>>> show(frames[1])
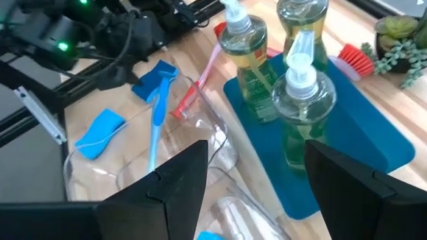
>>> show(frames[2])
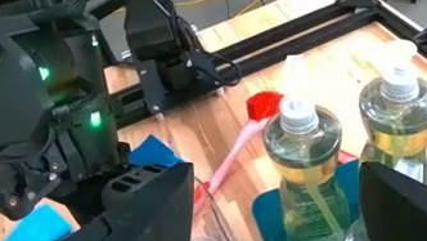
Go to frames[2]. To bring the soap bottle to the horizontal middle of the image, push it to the left.
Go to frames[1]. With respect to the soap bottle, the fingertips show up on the left side of the frame.
